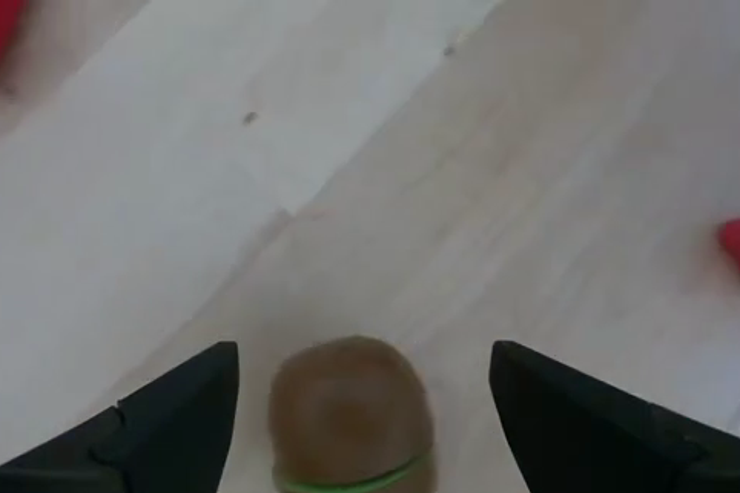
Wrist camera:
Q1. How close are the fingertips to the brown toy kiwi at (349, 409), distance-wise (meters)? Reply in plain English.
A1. Straight-line range from the fingertips to the brown toy kiwi at (349, 409): 0.035 m.

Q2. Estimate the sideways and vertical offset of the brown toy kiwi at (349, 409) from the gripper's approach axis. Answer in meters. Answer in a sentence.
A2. In the end effector's frame, pointing the fingers straight at the brown toy kiwi at (349, 409) calls for a shift of 0.003 m left and 0.026 m down.

